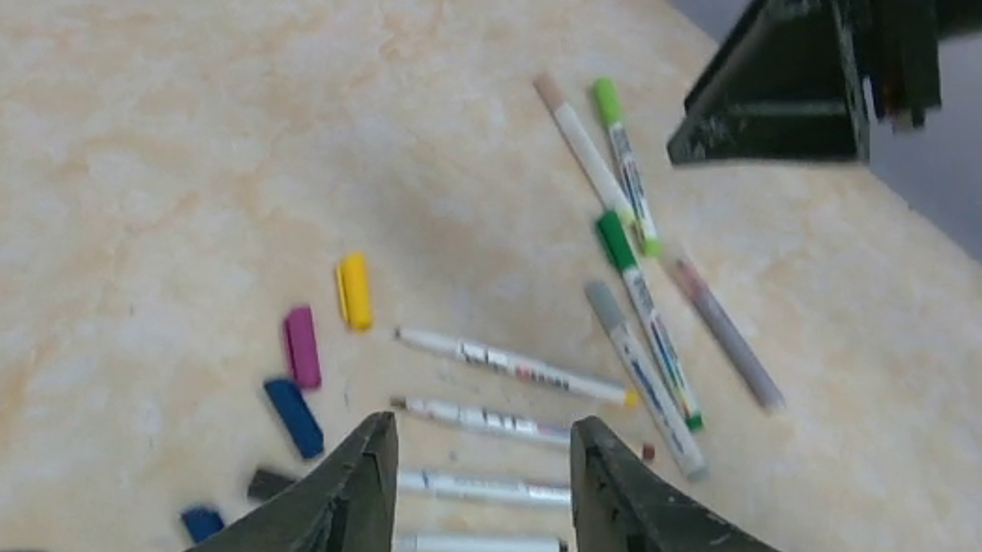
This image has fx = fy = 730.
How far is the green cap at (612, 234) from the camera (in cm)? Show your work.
Physical size ≈ 3.6 cm
Opposite edges: (604, 213), (626, 267)
Size in pixels = √((626 - 604)² + (267 - 213)²) = 58 px
Depth = focal length × physical size / size in pixels = 730 × 3.6 / 58 = 45.3 cm
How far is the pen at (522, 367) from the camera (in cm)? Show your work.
Physical size ≈ 12.9 cm
Opposite edges: (398, 329), (634, 402)
Size in pixels = √((634 - 398)² + (402 - 329)²) = 247 px
Depth = focal length × physical size / size in pixels = 730 × 12.9 / 247 = 38.1 cm
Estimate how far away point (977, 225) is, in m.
0.55
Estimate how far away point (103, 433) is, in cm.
31.5
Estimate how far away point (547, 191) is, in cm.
44.9
